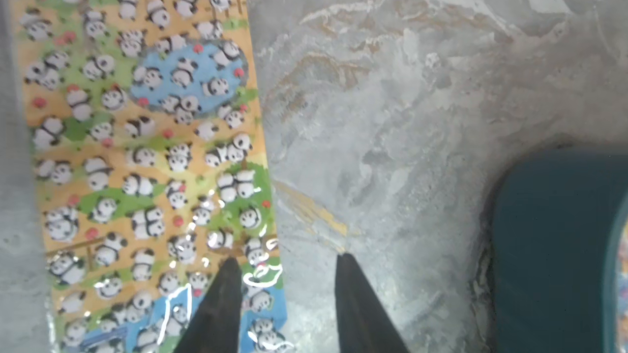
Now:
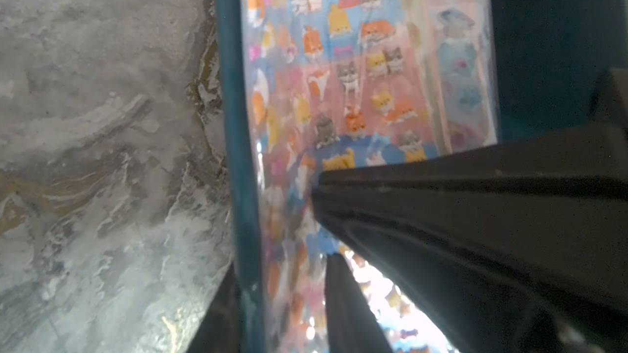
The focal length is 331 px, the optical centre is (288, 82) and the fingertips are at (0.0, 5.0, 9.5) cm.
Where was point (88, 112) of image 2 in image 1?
[408, 304]
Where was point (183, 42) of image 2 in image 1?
[465, 249]
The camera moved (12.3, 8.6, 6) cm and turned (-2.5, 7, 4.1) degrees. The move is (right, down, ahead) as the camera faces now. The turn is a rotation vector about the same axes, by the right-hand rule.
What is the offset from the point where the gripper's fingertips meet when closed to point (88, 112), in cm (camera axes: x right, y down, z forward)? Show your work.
In image 1: (408, 304)
Lens distortion: small
With the camera's turn undone = (408, 304) rotated by (2.5, -7, -4.1) degrees = (375, 269)
Parallax in x = 375 - 88 = 287 px
Pixels from centre = 375 - 288 = 87 px
Depth = (focal length × move right - pixels from centre × move ahead) / parallax = (331 × 12.3 - 87 × 6) / 287 = (4071.3 - 522) / 287 = 3549.3 / 287 = 12.4 cm
Right of the camera = (x - centre x) × depth / focal length = (88 - 288) × 12.4 / 331 = -7.5 cm
Down from the camera = (y - centre y) × depth / focal length = (112 - 82) × 12.4 / 331 = 1.1 cm
From the fingertips = (right, down, depth) - fingertips = (-7.5, 1.1, 12.4) - (0.0, 5.0, 9.5) = (-7.5, -3.9, 2.9) cm
Between the fingers? no
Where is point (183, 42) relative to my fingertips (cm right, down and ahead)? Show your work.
In image 1: (465, 249)
Lens distortion: small
With the camera's turn undone = (465, 249) rotated by (2.5, -7, -4.1) degrees = (423, 212)
Parallax in x = 423 - 183 = 240 px
Pixels from centre = 423 - 288 = 135 px
Depth = (focal length × move right - pixels from centre × move ahead) / parallax = (331 × 12.3 - 135 × 6) / 240 = (4071.3 - 810) / 240 = 3261.3 / 240 = 13.6 cm
Right of the camera = (x - centre x) × depth / focal length = (183 - 288) × 13.6 / 331 = -4.3 cm
Down from the camera = (y - centre y) × depth / focal length = (42 - 82) × 13.6 / 331 = -1.6 cm
From the fingertips = (right, down, depth) - fingertips = (-4.3, -1.6, 13.6) - (0.0, 5.0, 9.5) = (-4.3, -6.6, 4.1) cm
Between the fingers? no
